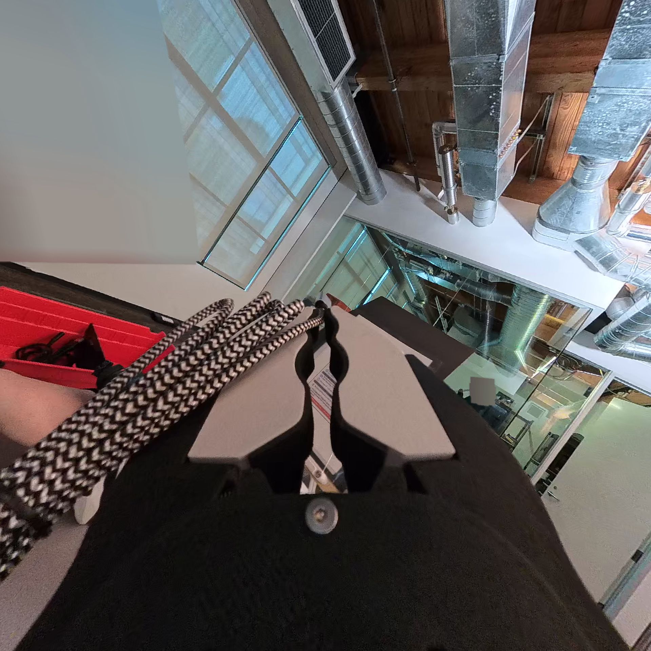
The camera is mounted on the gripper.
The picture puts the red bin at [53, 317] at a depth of 0.51 m.
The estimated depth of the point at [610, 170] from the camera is 1.76 m.
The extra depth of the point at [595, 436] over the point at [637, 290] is 1.00 m.
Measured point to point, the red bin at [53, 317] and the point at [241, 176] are 3.02 m apart.
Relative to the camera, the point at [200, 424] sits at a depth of 0.07 m.
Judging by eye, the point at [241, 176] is 3.02 m from the camera.
